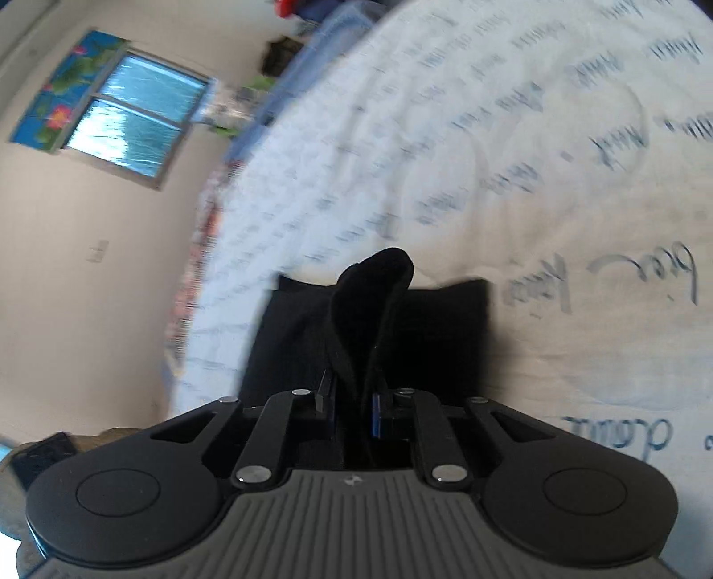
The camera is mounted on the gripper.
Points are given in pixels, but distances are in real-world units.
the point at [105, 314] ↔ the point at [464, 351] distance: 246 centimetres.
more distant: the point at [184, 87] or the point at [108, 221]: The point at [184, 87].
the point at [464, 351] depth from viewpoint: 16 centimetres.
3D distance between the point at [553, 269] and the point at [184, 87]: 312 centimetres.
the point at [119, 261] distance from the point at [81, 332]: 58 centimetres.
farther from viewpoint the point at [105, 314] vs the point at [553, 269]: The point at [105, 314].
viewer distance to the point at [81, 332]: 174 centimetres.
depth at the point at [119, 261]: 192 centimetres.
